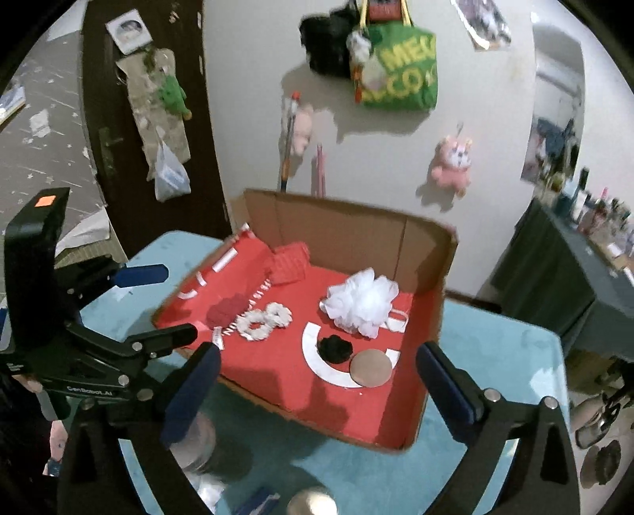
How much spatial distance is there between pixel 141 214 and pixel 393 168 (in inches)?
51.10

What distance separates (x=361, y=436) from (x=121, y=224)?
132.3 centimetres

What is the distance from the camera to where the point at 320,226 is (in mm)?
384

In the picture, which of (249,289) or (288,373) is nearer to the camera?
(288,373)

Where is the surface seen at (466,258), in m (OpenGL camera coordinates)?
(0.781, 0.085, -1.104)

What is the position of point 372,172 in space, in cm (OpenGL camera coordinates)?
(26.2, 48.8, -106.8)

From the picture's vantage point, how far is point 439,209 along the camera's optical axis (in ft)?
3.373

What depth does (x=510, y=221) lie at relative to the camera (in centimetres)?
86.8

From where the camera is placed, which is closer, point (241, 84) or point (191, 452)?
point (191, 452)

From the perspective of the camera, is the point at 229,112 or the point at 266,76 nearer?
the point at 266,76

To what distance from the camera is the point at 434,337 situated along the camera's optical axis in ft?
0.803

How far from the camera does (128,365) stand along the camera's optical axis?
104 millimetres

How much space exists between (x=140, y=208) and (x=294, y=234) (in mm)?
1107

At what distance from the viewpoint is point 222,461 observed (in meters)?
0.200

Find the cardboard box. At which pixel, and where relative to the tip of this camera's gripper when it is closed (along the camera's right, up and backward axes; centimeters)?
(344, 234), offset (4.1, 10.0, -24.4)

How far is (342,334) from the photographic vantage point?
1.089ft

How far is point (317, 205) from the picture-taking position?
0.361m

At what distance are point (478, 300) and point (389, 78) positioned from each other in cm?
124.5
